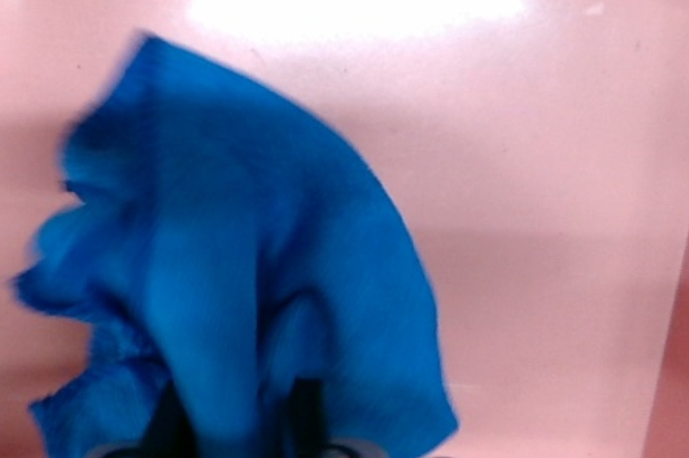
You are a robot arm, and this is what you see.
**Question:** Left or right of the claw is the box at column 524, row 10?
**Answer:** right

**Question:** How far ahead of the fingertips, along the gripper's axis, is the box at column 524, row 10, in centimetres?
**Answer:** ~6.7cm

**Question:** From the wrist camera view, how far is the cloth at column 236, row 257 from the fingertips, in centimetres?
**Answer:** ~4.4cm

